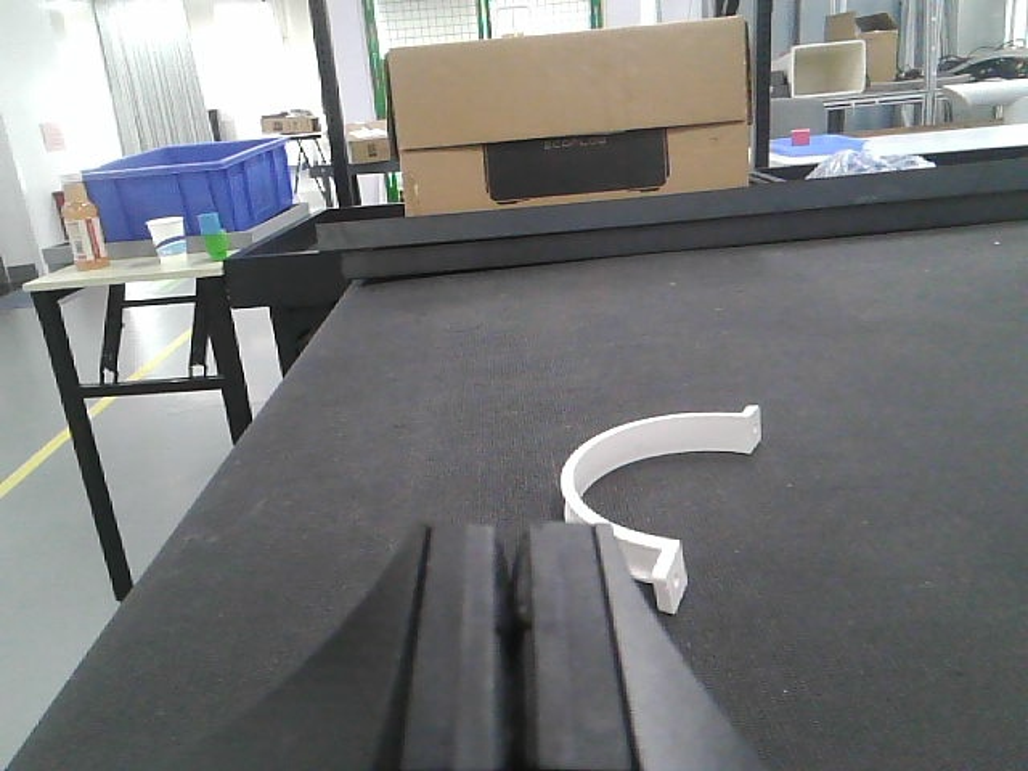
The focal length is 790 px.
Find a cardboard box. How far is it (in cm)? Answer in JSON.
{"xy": [630, 111], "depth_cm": 103.0}
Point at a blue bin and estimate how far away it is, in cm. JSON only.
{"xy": [236, 180], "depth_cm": 165.3}
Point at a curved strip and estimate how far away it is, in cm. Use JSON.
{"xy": [654, 561], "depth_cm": 37.0}
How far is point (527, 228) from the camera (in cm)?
104.5
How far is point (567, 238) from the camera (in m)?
1.05
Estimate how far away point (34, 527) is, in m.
2.14
